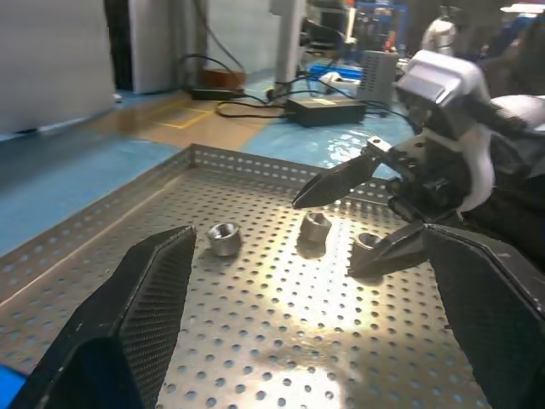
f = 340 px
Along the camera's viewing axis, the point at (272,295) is 310 millimetres out.
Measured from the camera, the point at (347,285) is 329 millimetres away.
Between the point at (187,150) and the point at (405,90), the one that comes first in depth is the point at (405,90).
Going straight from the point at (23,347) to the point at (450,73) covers 347 millimetres.
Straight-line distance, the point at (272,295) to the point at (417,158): 174 millimetres.
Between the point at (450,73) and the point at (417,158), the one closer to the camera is the point at (450,73).
